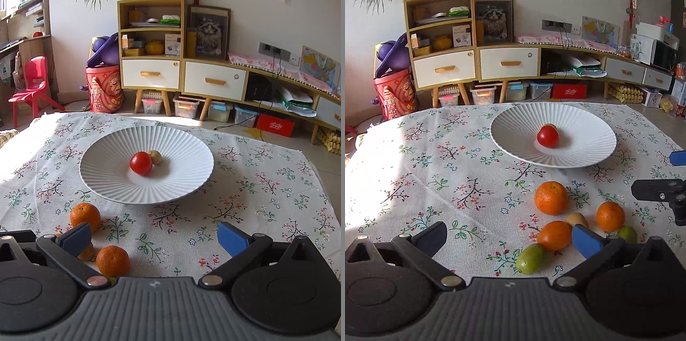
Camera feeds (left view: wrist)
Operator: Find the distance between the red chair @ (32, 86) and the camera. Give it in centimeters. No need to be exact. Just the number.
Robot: 119
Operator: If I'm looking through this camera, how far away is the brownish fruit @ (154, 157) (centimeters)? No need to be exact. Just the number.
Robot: 33
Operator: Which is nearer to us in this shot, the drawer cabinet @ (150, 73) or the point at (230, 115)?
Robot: drawer cabinet @ (150, 73)
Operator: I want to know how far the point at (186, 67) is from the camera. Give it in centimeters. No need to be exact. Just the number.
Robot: 104
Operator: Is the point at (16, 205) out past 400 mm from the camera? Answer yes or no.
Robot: No
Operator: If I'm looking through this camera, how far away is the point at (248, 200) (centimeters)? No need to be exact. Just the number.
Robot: 30
